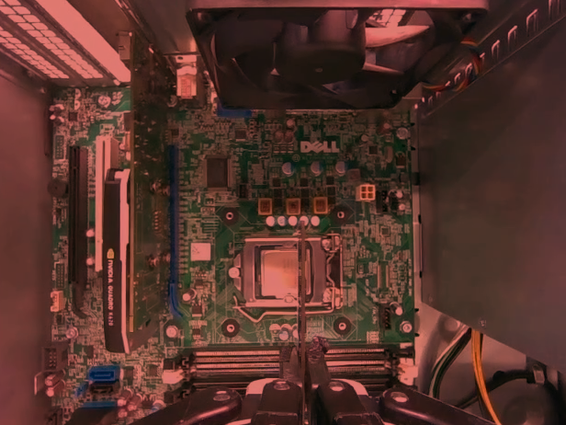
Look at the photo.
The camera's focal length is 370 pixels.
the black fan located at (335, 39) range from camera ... 13.7 centimetres
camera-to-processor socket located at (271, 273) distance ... 24.0 centimetres
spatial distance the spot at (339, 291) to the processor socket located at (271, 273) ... 4.7 centimetres
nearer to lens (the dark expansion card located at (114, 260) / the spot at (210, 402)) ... the spot at (210, 402)
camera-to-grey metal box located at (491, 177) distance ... 17.6 centimetres
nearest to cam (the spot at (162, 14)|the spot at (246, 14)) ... the spot at (246, 14)
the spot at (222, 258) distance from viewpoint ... 24.5 centimetres
